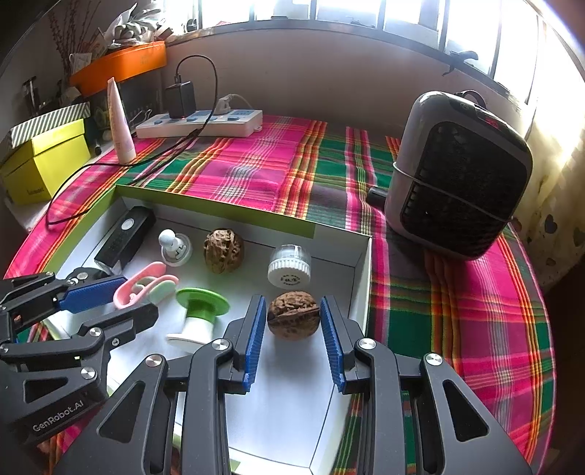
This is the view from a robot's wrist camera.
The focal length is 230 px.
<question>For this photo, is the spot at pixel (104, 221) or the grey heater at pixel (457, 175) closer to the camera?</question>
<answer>grey heater at pixel (457, 175)</answer>
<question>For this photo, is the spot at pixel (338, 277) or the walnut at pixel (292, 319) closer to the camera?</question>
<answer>walnut at pixel (292, 319)</answer>
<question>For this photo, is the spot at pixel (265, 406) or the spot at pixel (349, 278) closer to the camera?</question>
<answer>spot at pixel (265, 406)</answer>
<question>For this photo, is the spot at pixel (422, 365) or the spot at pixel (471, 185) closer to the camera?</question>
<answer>spot at pixel (422, 365)</answer>
